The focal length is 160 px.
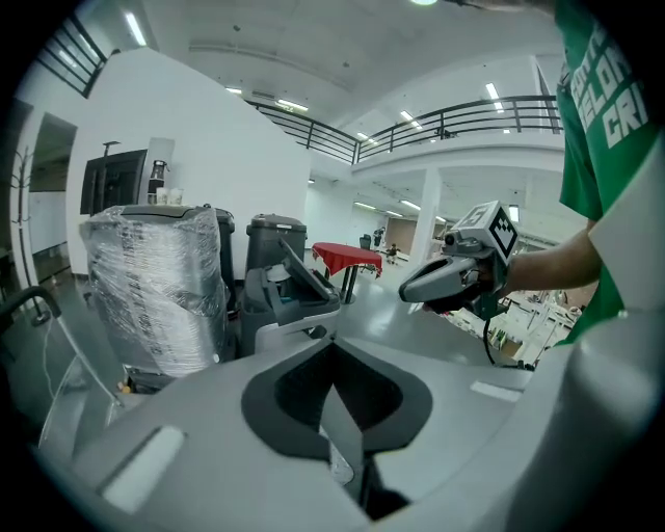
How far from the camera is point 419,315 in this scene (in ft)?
7.09

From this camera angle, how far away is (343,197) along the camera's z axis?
479.8 centimetres

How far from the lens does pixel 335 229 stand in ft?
16.41

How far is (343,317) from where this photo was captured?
6.135 ft

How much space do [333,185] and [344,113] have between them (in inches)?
98.01

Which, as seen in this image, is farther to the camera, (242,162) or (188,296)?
(242,162)

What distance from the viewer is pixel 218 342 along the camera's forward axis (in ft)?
2.12

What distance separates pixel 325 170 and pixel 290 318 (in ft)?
11.67

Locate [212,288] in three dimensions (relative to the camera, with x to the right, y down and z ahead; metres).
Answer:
(-0.544, 0.125, 0.604)

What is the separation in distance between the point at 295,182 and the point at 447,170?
2.23 metres

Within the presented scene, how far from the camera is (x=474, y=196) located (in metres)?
2.82

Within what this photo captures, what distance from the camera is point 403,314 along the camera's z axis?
2142 mm

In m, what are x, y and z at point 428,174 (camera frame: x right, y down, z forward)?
(1.457, -1.330, 2.034)

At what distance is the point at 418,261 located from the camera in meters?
2.30

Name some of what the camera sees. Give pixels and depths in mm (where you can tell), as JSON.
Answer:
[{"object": "red table", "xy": [347, 254], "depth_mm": 1782}, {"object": "plastic-wrapped bin", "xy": [155, 291]}]

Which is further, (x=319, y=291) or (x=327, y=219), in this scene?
(x=327, y=219)

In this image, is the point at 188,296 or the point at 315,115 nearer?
the point at 188,296

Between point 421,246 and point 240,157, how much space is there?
2.76 m
